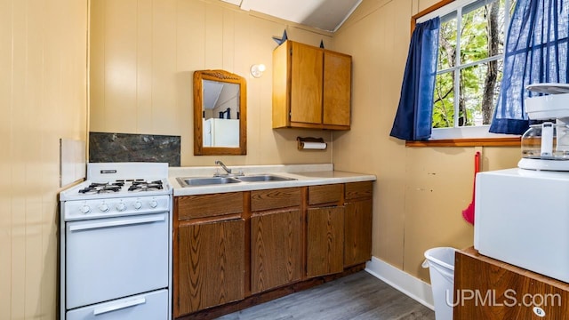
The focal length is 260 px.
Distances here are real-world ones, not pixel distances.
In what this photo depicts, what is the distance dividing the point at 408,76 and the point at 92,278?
2.50 metres

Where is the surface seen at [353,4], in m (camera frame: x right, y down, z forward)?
(0.70, -1.58, 2.62)

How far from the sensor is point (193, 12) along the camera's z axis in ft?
7.56

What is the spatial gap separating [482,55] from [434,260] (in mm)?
1397

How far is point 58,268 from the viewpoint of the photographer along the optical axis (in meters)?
1.38

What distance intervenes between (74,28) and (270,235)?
1838 mm

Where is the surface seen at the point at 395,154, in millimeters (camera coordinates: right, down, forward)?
(970, -51, 2262)

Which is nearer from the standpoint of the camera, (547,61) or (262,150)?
(547,61)

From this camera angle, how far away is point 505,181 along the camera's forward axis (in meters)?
0.99

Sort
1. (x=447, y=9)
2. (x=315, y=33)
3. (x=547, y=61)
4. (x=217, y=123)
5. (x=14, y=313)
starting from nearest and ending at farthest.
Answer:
1. (x=14, y=313)
2. (x=547, y=61)
3. (x=447, y=9)
4. (x=217, y=123)
5. (x=315, y=33)

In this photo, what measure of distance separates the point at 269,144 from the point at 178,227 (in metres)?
1.34

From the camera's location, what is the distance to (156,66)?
7.17ft

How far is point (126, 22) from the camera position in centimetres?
207

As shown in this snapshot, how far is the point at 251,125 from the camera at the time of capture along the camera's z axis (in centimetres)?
259

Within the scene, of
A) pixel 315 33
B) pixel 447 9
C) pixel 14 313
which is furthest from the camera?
pixel 315 33

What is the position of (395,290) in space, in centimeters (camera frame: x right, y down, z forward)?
(93, 110, 218)

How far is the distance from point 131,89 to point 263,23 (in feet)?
4.65

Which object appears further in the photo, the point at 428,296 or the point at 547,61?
the point at 428,296

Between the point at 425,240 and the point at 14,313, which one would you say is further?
the point at 425,240

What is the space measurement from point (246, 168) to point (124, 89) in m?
1.22

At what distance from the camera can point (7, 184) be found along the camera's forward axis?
815 mm

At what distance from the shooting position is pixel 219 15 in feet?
7.92

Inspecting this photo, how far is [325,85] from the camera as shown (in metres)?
2.58
